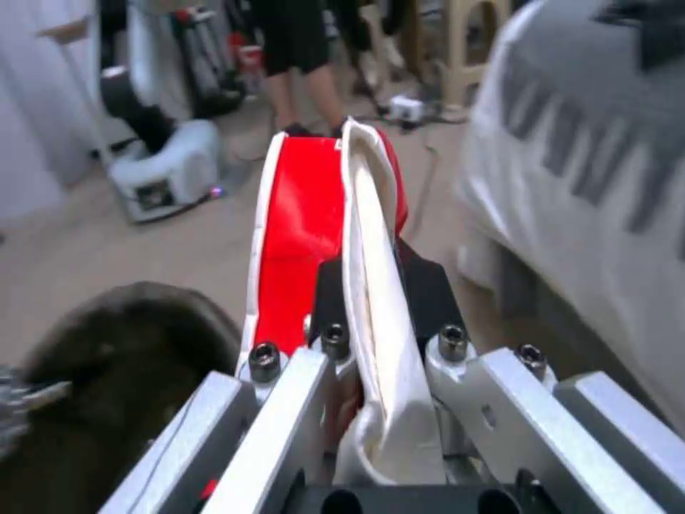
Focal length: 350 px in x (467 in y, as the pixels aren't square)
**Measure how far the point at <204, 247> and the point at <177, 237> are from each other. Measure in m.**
0.21

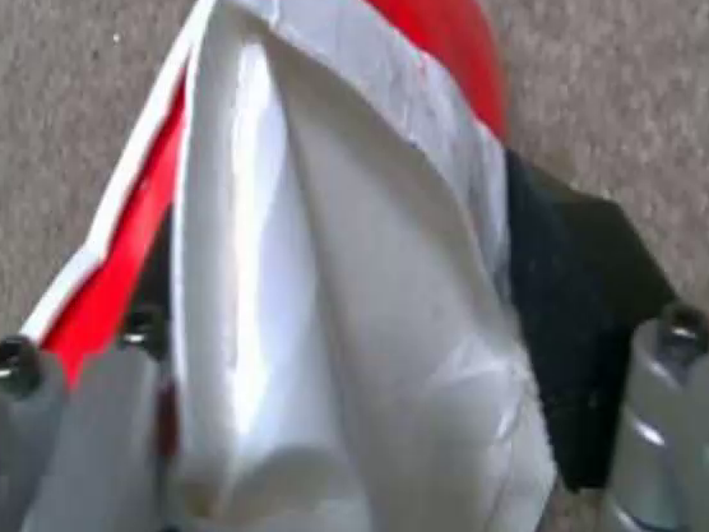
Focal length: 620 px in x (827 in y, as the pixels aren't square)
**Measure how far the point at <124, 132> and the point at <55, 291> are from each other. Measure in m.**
0.03

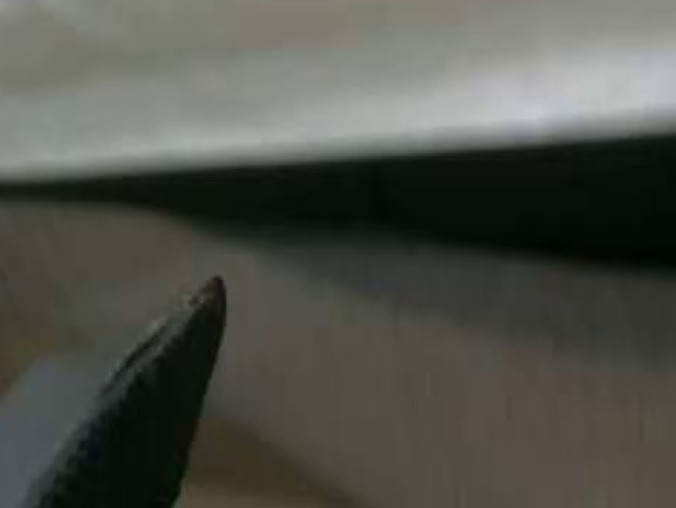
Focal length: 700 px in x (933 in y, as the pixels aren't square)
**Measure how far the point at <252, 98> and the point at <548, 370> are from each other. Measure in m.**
0.18

